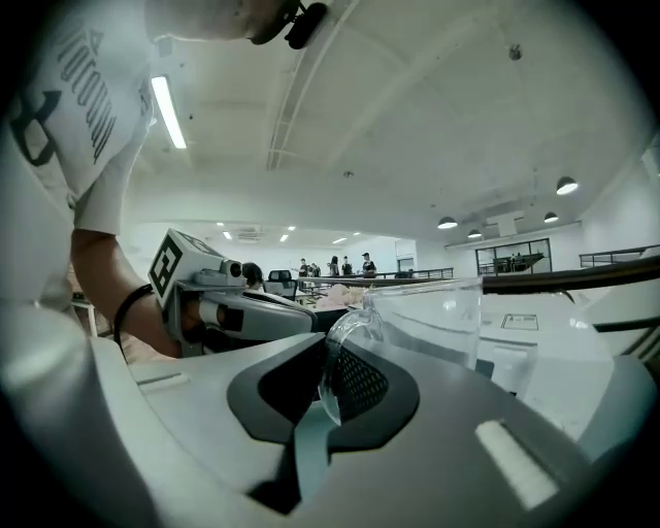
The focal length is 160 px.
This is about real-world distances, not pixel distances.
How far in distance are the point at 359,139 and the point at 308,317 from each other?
3.361 meters

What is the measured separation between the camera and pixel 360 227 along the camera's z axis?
4.157 metres

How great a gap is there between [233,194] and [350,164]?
8.524 ft

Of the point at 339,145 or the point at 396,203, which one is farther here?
the point at 396,203

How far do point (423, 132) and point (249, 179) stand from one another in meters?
3.614

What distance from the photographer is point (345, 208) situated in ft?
12.723

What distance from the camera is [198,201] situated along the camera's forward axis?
2520 mm

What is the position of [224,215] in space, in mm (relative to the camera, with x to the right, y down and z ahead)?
(-2178, -876, 2774)

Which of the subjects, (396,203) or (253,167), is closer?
(253,167)

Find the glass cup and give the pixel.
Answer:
(433, 321)

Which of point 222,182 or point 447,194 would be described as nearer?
point 222,182

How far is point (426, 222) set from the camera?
514.5cm

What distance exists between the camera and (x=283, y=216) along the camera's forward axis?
330.0 centimetres

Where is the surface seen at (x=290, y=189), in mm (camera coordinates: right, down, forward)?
(-902, -1532, 3259)

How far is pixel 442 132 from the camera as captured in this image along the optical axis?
2118 millimetres

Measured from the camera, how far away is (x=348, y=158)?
300.3 cm

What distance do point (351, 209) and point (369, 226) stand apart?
0.749 meters

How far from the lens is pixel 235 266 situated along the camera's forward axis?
0.645ft
